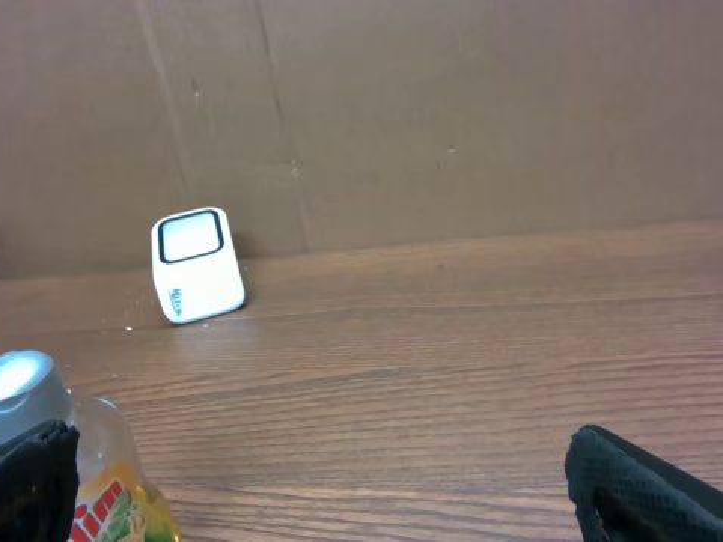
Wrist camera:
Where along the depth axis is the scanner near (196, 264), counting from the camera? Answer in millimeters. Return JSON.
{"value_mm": 517}
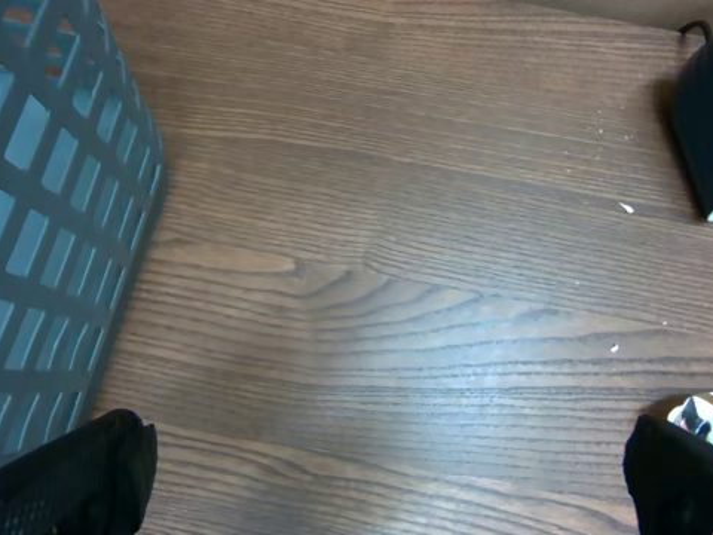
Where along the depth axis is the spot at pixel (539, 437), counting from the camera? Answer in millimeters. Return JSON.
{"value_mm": 311}
